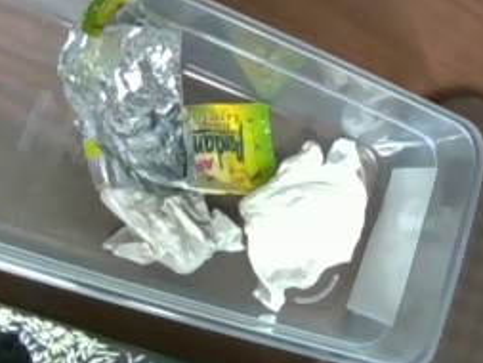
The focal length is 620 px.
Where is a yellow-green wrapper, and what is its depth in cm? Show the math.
Position in the image: (231, 148)
Edge pixels: (227, 102), (237, 193)
Size in the image = √((237 − 227)² + (193 − 102)²) = 92 px
True size ≈ 5.4 cm
Distance from the camera = focal length × true size / size in the image = 620 × 5.4 / 92 = 36.4 cm
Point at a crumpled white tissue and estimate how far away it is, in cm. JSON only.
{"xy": [308, 224], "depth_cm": 35.2}
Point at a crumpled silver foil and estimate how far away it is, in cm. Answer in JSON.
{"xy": [130, 106], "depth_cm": 28.0}
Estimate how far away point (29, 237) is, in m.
0.326
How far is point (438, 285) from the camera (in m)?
0.310
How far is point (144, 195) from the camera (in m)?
0.307
